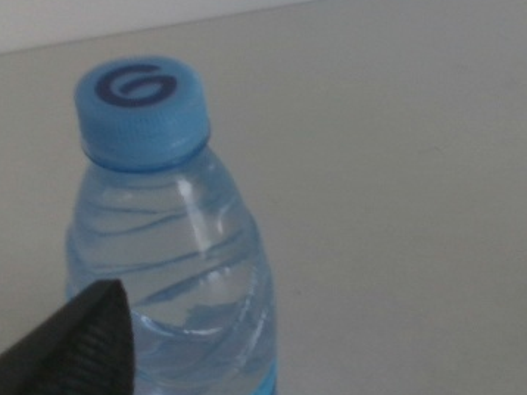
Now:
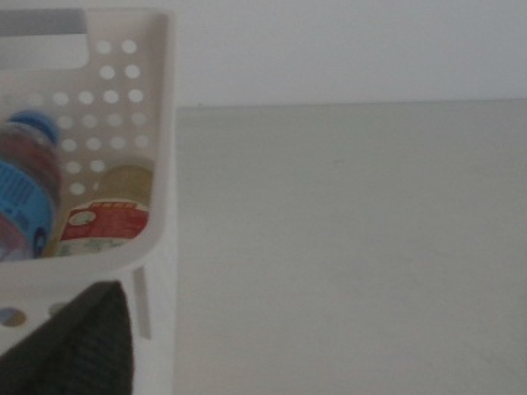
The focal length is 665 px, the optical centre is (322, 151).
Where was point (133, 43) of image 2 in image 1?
out of view
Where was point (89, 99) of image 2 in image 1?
out of view
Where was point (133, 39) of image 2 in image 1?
out of view
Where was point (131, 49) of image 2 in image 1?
out of view
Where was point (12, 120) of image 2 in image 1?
out of view
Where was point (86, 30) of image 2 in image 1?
out of view
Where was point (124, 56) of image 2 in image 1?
out of view
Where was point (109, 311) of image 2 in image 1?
on the gripper
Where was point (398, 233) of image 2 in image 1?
[40, 271]
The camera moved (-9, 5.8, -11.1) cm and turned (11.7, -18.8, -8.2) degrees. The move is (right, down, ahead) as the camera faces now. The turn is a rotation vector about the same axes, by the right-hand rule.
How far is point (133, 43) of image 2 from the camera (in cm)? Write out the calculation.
In image 1: out of view, so can't triangulate
Estimated depth ≈ 41.0 cm
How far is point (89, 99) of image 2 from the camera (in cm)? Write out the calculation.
In image 1: out of view, so can't triangulate
Estimated depth ≈ 42.3 cm
